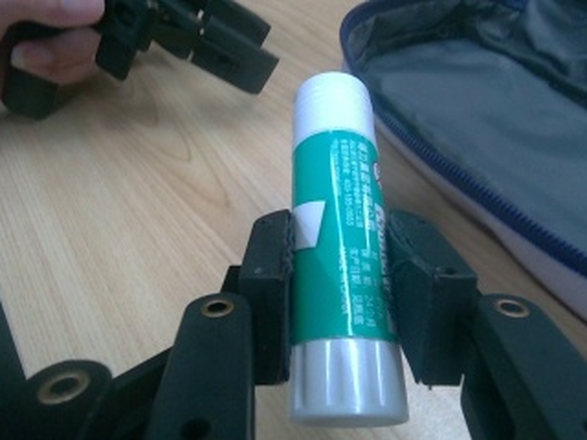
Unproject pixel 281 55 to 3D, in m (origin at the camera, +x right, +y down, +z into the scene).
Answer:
(-0.008, -0.107, 0.260)

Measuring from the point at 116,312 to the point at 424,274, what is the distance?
0.129 meters

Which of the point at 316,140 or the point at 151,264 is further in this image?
the point at 151,264

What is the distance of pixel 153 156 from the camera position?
21.2 cm

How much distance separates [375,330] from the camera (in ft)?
0.266

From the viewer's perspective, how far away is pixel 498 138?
188 mm

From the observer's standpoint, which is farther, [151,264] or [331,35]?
[331,35]

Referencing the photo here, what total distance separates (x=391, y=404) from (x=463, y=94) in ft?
0.594

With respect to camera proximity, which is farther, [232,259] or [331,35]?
[331,35]

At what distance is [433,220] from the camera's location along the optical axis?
170mm

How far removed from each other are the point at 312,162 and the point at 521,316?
63mm

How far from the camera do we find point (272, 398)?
5.17 inches

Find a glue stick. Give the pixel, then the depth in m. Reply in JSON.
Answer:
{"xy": [340, 248], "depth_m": 0.089}

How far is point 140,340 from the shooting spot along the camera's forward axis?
0.150m

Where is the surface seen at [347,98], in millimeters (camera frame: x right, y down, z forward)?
(18, -39, 128)

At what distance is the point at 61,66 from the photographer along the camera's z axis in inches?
8.09

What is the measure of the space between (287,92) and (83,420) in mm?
212

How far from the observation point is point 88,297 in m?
0.163
